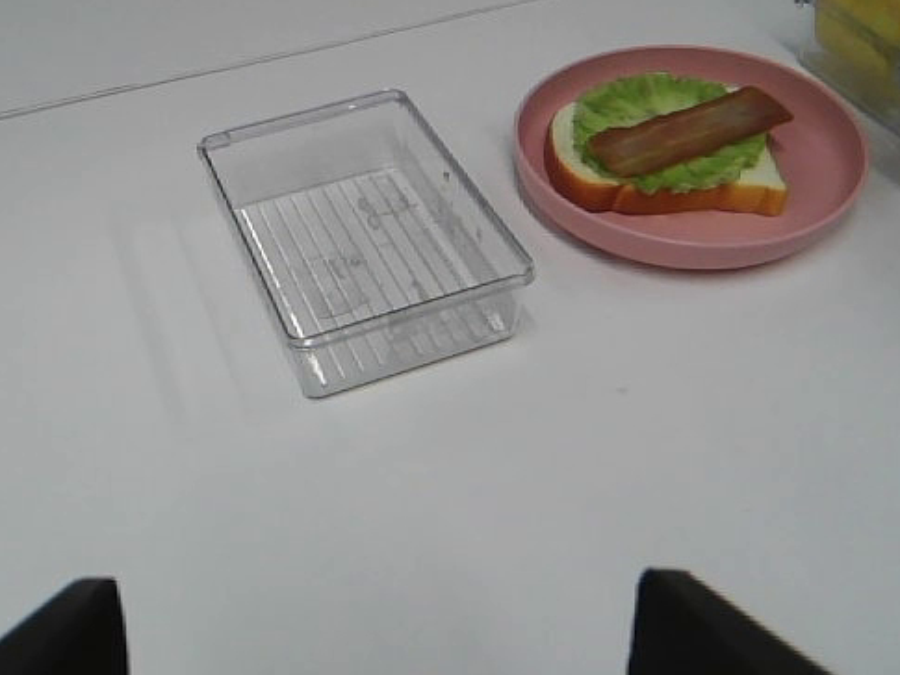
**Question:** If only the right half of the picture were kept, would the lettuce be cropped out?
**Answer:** no

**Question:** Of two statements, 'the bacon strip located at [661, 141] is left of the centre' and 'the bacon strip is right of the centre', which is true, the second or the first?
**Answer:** the second

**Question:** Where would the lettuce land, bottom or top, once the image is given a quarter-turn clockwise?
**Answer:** bottom

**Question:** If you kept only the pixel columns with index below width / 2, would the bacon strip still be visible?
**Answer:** no

